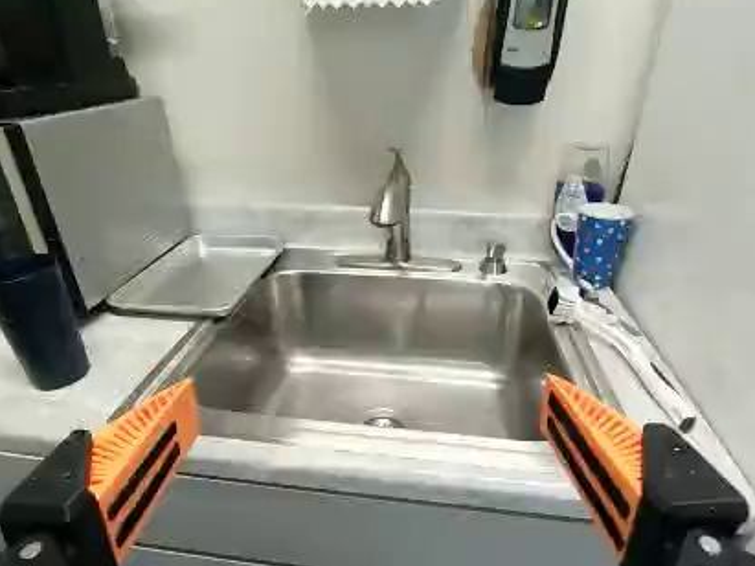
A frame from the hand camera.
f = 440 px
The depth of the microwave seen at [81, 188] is 26.9 inches.
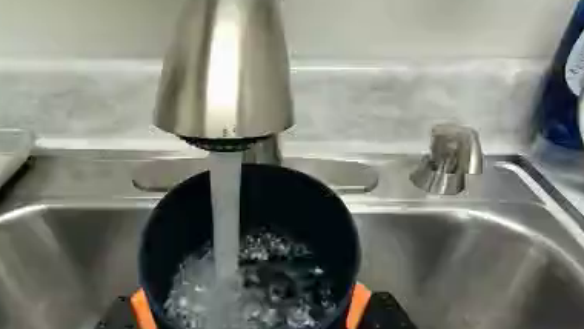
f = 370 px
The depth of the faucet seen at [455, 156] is 14.0 inches.
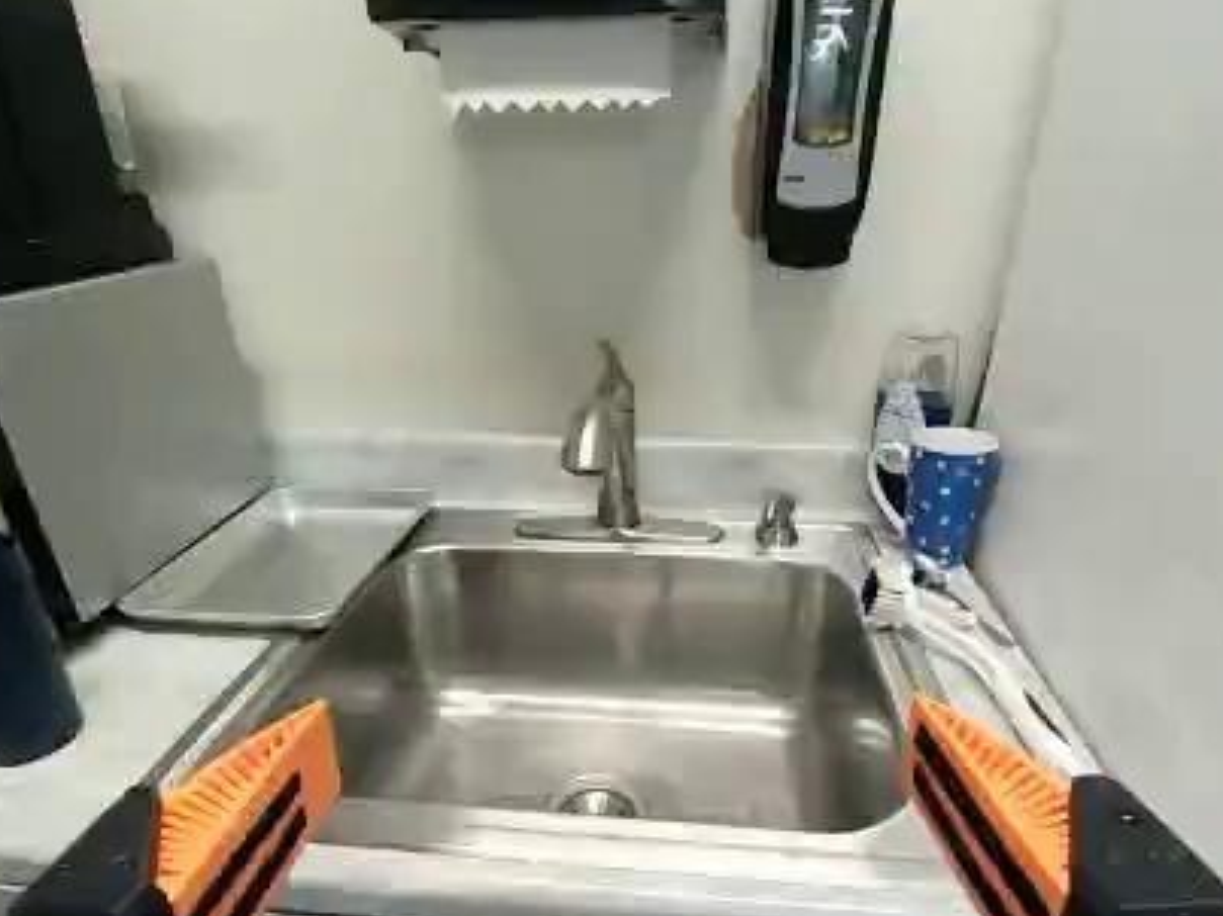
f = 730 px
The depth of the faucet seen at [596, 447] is 25.8 inches.
